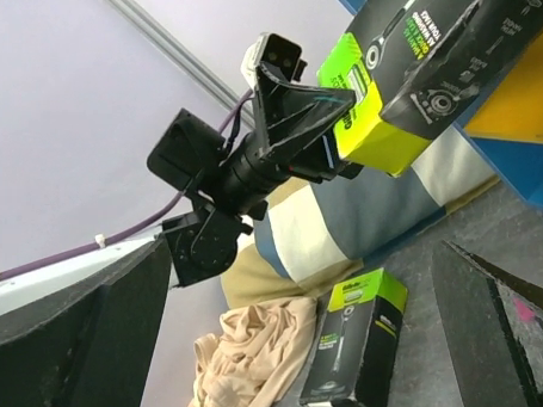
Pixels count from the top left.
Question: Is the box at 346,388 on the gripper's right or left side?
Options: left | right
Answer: right

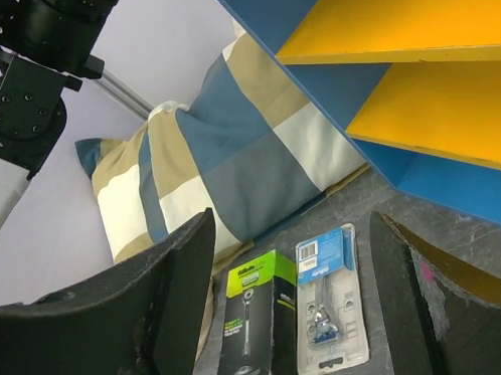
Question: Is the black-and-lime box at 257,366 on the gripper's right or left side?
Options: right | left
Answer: left

